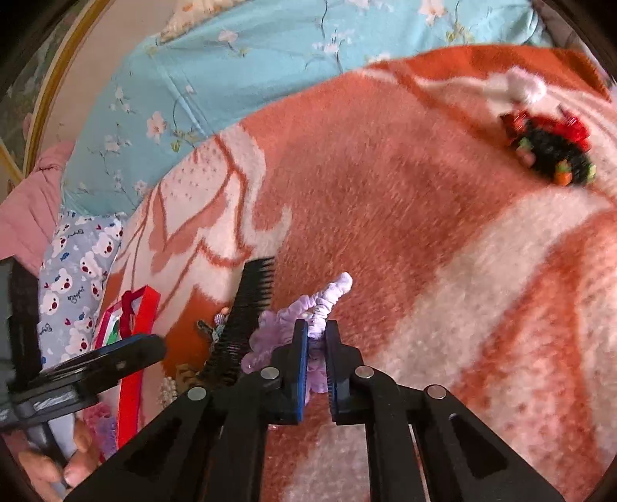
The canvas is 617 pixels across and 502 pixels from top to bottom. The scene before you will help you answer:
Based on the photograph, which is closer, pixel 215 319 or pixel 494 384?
pixel 494 384

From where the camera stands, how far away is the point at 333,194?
8.67 inches

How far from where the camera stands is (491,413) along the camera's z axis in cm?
6.9

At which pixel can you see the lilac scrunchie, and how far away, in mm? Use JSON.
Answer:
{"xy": [278, 328], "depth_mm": 152}

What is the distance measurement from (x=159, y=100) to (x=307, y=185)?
0.379 m

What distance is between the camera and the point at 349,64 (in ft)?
0.955

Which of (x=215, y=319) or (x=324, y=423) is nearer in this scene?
(x=324, y=423)

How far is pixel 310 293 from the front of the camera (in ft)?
0.578

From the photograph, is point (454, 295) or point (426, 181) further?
point (426, 181)

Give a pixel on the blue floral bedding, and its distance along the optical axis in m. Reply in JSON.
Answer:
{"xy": [239, 77], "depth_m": 0.302}

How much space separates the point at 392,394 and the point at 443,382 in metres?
0.047

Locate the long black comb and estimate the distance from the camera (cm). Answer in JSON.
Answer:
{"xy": [246, 316], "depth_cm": 20.2}

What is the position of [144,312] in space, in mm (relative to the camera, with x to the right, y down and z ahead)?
(-236, 66, 267)

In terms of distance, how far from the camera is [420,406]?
2.55 inches

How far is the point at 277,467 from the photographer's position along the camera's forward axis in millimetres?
104

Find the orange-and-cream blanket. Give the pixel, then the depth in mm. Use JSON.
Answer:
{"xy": [386, 216], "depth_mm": 169}

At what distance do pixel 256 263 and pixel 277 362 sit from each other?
161mm

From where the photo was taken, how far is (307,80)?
12.39 inches

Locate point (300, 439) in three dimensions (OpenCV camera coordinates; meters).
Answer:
(-0.008, 0.101, 0.112)

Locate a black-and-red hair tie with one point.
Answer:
[547,150]

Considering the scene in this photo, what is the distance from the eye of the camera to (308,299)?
5.74 inches

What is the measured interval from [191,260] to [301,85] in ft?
1.102
